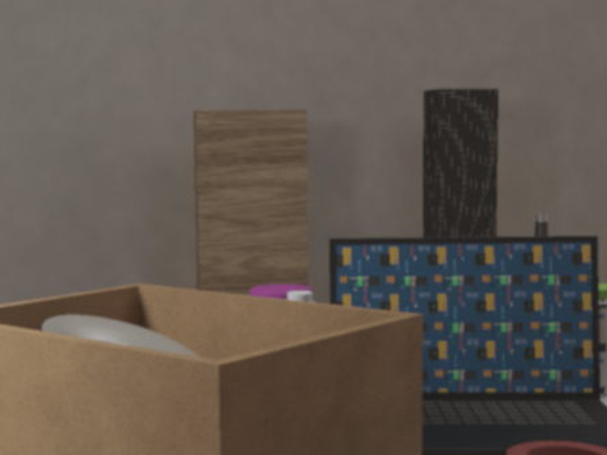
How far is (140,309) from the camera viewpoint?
50.96 inches

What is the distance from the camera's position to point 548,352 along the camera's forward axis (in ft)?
4.55

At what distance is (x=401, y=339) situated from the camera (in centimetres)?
104.2

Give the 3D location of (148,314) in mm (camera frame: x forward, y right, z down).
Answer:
(1286, -186, 105)

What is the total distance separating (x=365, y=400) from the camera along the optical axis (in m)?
1.00

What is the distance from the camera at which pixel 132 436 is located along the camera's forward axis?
89.9cm

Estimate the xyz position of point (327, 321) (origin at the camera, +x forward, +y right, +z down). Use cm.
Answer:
(112.4, 2.5, 9.8)

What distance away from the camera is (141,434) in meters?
0.89

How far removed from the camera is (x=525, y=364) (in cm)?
138.5

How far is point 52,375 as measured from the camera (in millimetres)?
959

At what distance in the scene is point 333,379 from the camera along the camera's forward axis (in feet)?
3.14

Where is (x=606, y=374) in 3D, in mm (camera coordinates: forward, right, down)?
(1431, 392, 192)

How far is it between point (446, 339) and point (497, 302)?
8.0 centimetres
